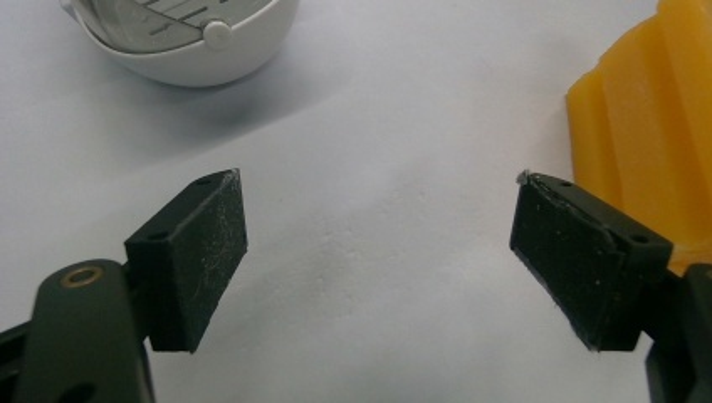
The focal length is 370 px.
The soap at <645, 143> appears at a camera distance of 14 centimeters.
A straight line from the soap at <645, 143> to the dish at <188, 42> would be 17 centimeters long.
From the viewpoint of this photo, the point at <254, 126> is 17 centimeters away.
